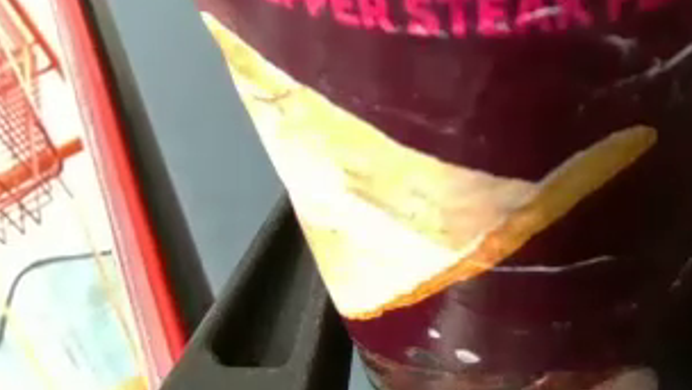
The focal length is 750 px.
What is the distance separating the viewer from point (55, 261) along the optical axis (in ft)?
4.780

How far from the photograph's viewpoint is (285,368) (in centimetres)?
8.9

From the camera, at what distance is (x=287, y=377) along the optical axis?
88 millimetres

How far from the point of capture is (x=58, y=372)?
1.326m

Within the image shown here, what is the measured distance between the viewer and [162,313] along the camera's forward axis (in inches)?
8.05

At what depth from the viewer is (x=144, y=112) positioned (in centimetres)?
26.5

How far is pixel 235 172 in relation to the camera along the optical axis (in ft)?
0.774

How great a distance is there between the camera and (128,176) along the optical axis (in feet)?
0.784

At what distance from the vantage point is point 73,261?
1.451m
